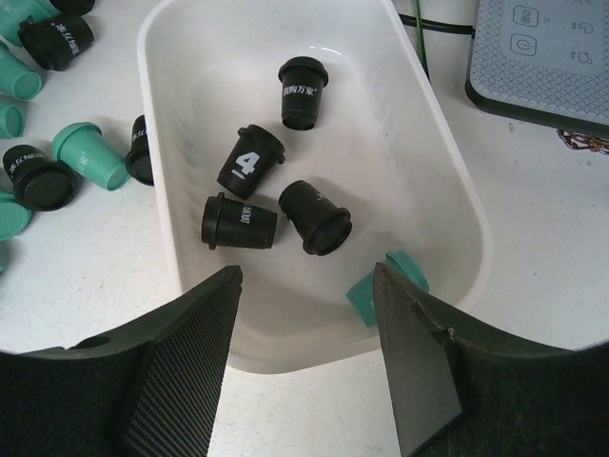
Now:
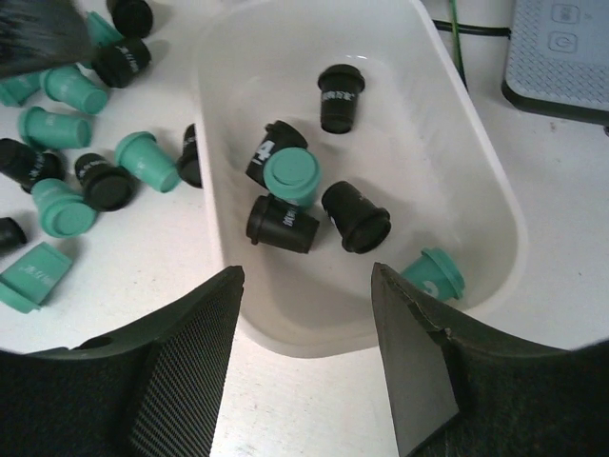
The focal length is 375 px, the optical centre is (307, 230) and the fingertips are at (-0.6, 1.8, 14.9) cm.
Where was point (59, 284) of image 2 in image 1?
out of view
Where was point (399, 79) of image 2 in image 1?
[363, 74]
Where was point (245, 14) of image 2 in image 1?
out of view
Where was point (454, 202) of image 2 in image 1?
[417, 202]
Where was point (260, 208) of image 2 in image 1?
[215, 209]
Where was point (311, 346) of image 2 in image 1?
[271, 356]
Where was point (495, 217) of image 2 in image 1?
[459, 218]
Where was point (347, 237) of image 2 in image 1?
[309, 239]
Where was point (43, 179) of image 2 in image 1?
out of view
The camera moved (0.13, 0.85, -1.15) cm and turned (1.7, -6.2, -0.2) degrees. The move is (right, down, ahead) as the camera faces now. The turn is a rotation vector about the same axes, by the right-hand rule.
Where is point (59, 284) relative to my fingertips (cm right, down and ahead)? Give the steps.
Match in image 1: out of view, so can't triangulate
Depth ≈ 27.1 cm
Right of the camera ≈ -18.1 cm
Down from the camera ≈ 3.9 cm
From the fingertips = (right, down, depth) − fingertips = (-18.1, 3.9, 27.1) − (-0.6, 1.8, 14.9) = (-17.5, 2.1, 12.2) cm
If I closed now, would that point be between the fingertips? no
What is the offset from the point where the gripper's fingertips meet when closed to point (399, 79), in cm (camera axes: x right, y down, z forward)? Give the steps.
Match in image 1: (363, 74)
Lens distortion: small
Corrected for the turn = (363, 74) rotated by (-1.7, 6.2, 0.2) degrees = (405, 84)
Shift in x = 405 − 399 = 6 px, too small to triangulate
Depth ≈ 29.5 cm
Right of the camera = (x − centre x) × depth ÷ focal length = (399 − 307) × 29.5 ÷ 375 = 7.2 cm
Down from the camera = (y − centre y) × depth ÷ focal length = (79 − 230) × 29.5 ÷ 375 = -11.9 cm
From the fingertips = (right, down, depth) − fingertips = (7.2, -11.9, 29.5) − (-0.6, 1.8, 14.9) = (7.8, -13.7, 14.6) cm
If I closed now, would that point be between the fingertips? no
